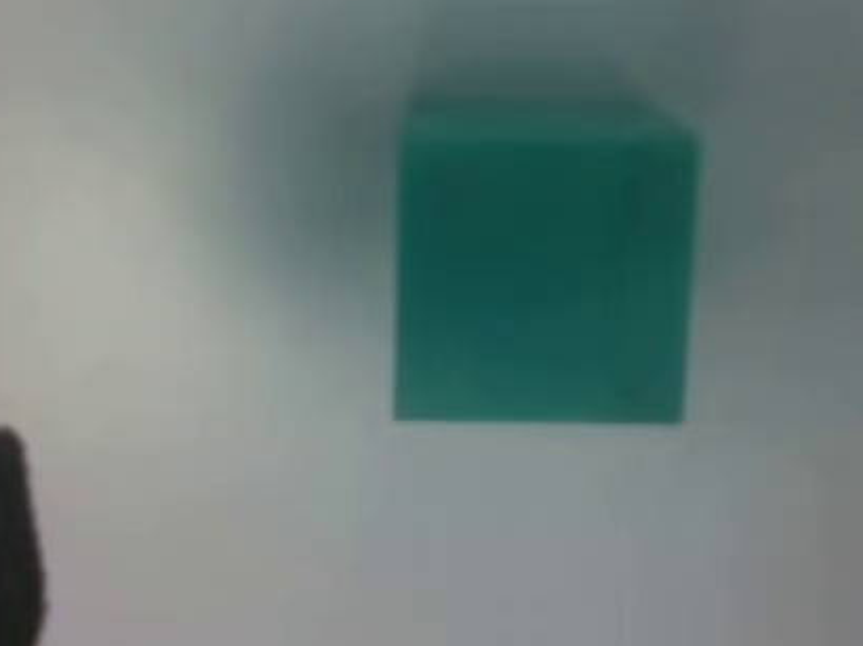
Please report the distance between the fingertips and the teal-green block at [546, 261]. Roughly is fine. approx. 2 in
